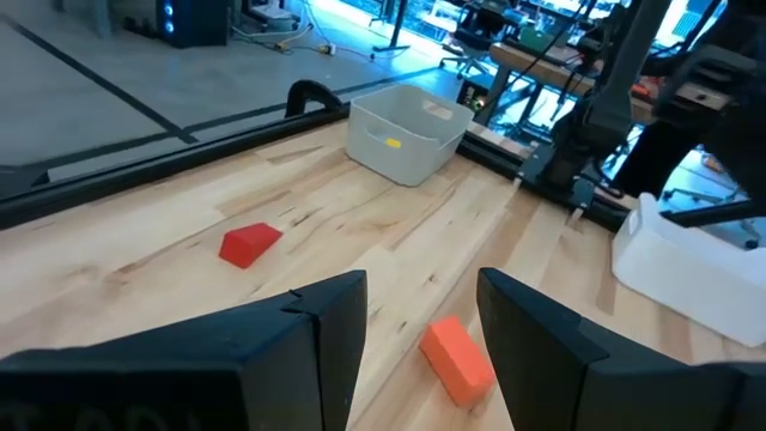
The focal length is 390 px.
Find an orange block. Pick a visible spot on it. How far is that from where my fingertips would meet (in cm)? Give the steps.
Where the fingertips would meet: at (423, 287), depth ≈ 11.0 cm
Orange block: at (461, 365), depth ≈ 30.0 cm
Ahead = object depth − fingertip depth = 30.0 − 11.0 = 19.0 cm
Right of the fingertips ≈ 4.8 cm
Down from the fingertips ≈ 9.5 cm
Straight-line distance = √(ahead² + right² + down²) = √(19.0² + 4.8² + 9.5²) = 21.8 cm
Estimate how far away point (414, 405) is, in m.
0.295
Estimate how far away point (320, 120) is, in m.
0.627
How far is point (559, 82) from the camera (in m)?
1.681
